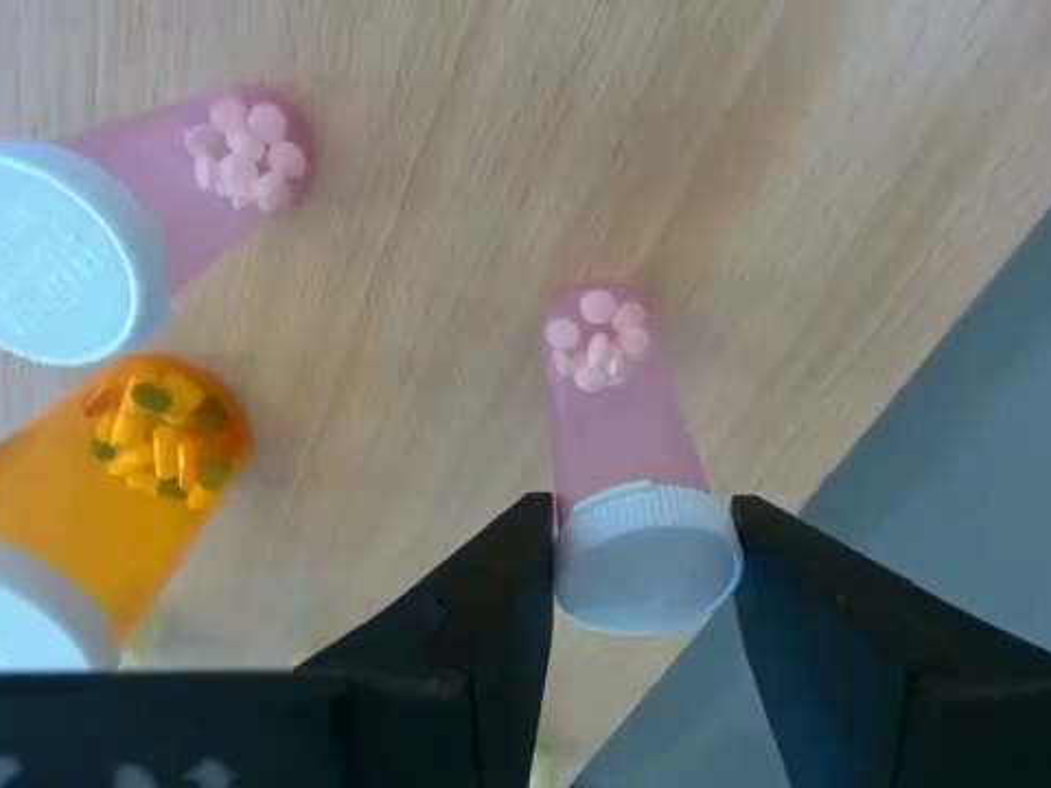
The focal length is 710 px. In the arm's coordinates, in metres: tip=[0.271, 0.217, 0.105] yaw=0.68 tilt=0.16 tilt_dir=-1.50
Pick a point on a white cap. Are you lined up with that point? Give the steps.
White cap: pixel (647, 563)
Going straight down, the gripper lands at: (645, 523)
Error right in the picture ≈ 0.000 m
Error up in the picture ≈ 0.005 m, ignoring height (the point only appears below the landing spot because of the viewpoint)
Picture right, in the arm's axes = (cos(yaw), sin(yaw)) = (cos(0.68), sin(0.68)) = (0.778, 0.629)
Picture up, in the arm's axes = (-sin(yaw), cos(yaw)) = (-0.629, 0.778)
Move = error right × picture right + error up × picture up = 0.000 × (0.778, 0.629) + 0.005 × (-0.629, 0.778) = (-0.003, 0.004) m
New position = tip + move = (0.271, 0.217) + (-0.003, 0.004) = (0.268, 0.221) m
Distance to move = √((-0.003)² + 0.004²) = 0.005 m
Lined up (within 0.02 m)? 0.005 < 0.02, so yes
